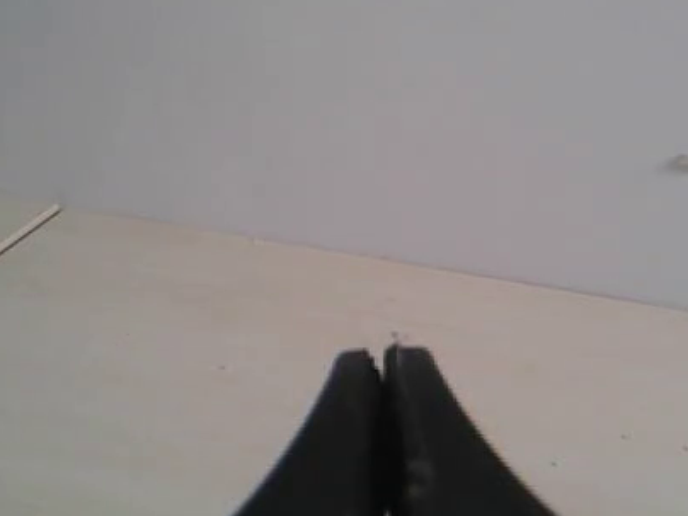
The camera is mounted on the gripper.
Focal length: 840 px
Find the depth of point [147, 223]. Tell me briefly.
In camera coordinates, point [147, 223] has a depth of 75 centimetres.

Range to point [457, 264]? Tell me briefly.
Looking through the camera, point [457, 264] is about 71 centimetres away.

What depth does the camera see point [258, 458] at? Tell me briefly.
In camera coordinates, point [258, 458] has a depth of 48 centimetres.

